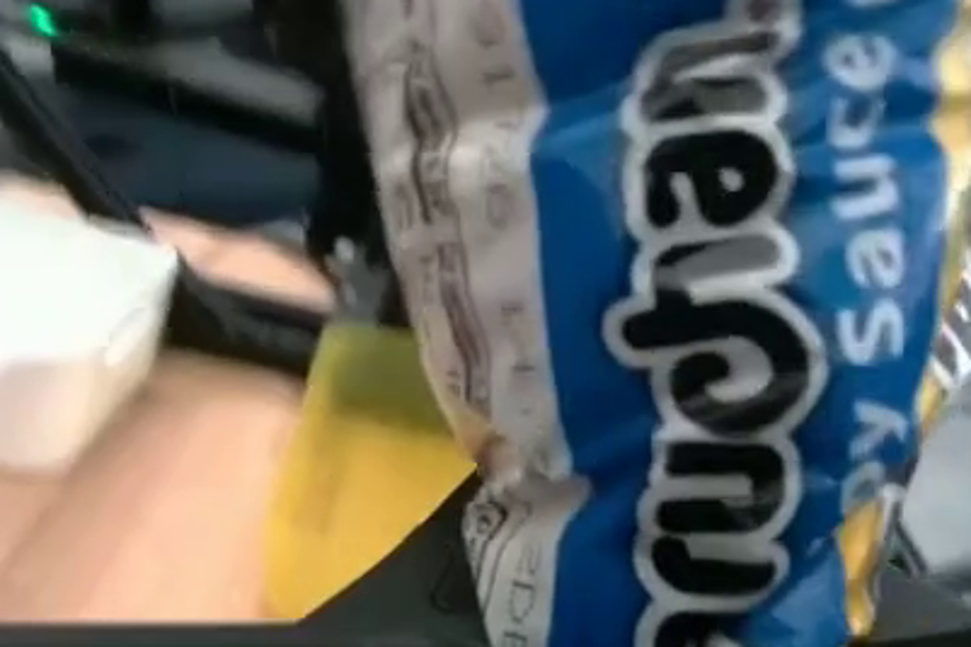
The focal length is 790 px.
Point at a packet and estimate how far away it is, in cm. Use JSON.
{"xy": [667, 86], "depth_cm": 5.7}
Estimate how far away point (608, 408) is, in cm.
6.0
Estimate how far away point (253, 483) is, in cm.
44.2
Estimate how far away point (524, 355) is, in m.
0.06
